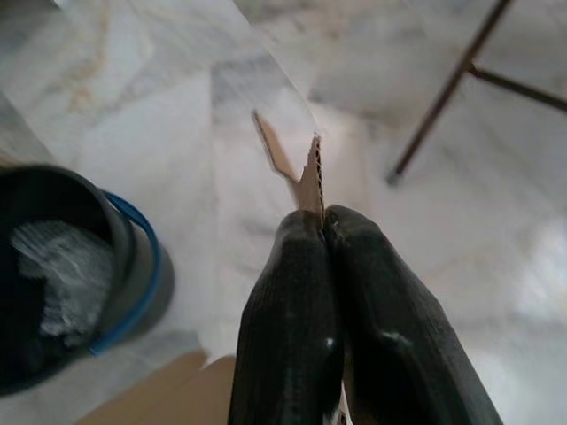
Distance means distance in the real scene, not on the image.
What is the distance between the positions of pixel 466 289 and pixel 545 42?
60.2 cm

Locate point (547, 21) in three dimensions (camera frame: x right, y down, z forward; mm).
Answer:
(602, -430, 817)

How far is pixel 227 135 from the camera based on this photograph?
0.790 meters

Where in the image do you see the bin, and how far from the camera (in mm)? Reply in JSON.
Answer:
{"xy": [62, 275], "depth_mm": 544}

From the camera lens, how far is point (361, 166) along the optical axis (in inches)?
29.49

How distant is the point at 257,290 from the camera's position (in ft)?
0.206

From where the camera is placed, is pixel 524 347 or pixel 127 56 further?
pixel 127 56

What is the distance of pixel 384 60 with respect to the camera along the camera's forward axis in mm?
818

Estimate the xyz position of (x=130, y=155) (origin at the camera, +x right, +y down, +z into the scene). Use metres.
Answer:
(-0.343, -0.123, 0.804)

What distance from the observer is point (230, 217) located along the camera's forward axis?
73.3cm

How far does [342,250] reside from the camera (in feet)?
0.224

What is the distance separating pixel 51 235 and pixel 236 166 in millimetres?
359

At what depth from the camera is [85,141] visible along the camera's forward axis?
822mm

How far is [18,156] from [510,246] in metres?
1.067

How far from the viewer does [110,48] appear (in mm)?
873

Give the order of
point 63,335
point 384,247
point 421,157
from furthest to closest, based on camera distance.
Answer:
point 421,157, point 63,335, point 384,247

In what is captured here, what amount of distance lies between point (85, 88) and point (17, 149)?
0.209 m
